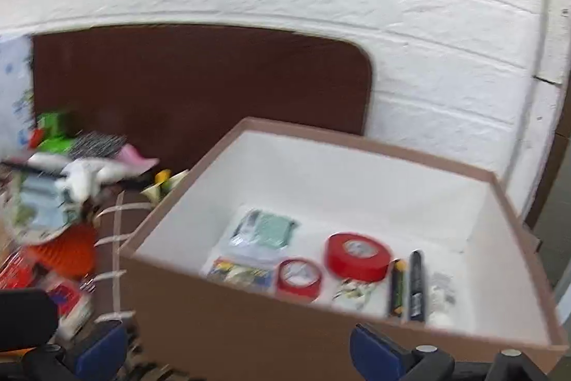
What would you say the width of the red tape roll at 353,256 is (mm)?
In reality, the red tape roll at 353,256 is 70 mm wide.
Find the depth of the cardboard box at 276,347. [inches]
From where the picture was taken, the cardboard box at 276,347 is about 9.4 in away.
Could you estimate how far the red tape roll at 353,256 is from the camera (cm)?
The red tape roll at 353,256 appears at a camera distance of 39.3 cm.
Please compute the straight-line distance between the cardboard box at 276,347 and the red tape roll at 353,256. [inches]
The red tape roll at 353,256 lies at a distance from the cardboard box at 276,347 of about 7.4 in.
